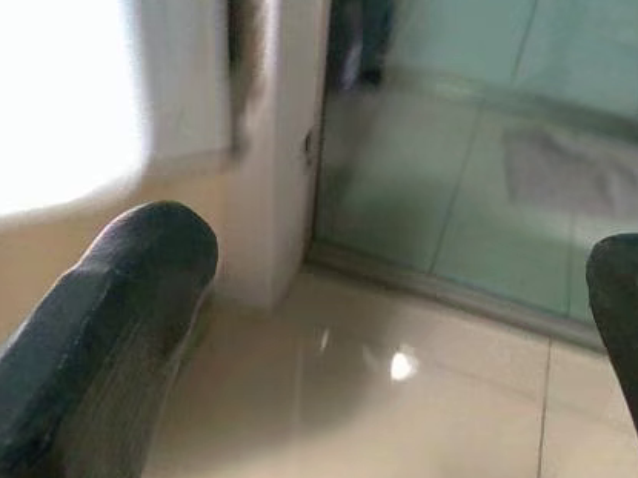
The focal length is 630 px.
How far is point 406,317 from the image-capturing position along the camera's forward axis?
105.7cm

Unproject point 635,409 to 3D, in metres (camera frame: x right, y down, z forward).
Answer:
(0.045, 0.024, 0.087)

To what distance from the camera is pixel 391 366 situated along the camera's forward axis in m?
0.99

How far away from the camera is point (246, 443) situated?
35.42 inches

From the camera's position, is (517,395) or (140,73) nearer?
(140,73)

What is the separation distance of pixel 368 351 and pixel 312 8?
53.3 centimetres

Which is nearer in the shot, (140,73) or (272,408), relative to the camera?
(140,73)

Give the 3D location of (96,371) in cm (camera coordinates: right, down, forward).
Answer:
(-2.3, 1.3, 6.5)

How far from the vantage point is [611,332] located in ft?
0.31

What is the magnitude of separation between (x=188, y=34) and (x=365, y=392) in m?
0.79

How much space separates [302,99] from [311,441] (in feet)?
1.60

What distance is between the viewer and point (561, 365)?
39.76 inches

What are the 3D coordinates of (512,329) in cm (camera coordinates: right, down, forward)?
(32.4, 15.1, 104.0)

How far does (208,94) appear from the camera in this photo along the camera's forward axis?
10.83 inches

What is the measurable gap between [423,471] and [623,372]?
2.821 feet

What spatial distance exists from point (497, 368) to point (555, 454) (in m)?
0.15

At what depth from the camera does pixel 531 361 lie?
3.313ft

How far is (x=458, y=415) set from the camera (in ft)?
3.10

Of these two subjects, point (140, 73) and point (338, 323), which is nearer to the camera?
point (140, 73)

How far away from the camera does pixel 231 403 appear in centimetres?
94.3

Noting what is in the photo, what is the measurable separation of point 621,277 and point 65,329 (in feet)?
0.24
